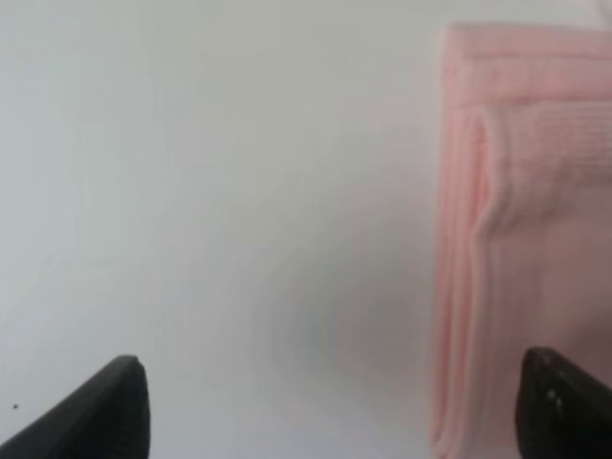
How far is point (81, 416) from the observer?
85 mm

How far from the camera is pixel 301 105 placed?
167 mm

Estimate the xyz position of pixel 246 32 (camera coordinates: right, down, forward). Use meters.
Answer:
(-0.017, -0.055, 0.164)

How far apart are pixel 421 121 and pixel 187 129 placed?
0.067 m

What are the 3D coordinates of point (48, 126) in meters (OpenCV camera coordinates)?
(-0.071, -0.028, 0.163)

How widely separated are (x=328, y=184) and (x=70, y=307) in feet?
0.271

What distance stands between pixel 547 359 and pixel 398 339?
0.079 meters

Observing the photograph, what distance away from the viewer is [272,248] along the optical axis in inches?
6.74

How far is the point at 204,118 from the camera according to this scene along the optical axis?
0.166 metres

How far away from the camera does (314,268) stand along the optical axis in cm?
17.3

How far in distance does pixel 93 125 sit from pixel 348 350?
99mm

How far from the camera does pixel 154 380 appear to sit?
0.569 feet

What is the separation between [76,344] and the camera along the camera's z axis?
17.1 centimetres

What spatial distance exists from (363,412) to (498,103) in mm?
100

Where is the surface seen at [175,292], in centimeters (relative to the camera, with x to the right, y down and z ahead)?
(-3.8, 1.9, 17.1)

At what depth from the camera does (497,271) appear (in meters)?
0.169

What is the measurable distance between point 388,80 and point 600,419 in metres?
0.110

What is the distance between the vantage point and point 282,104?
0.167 metres
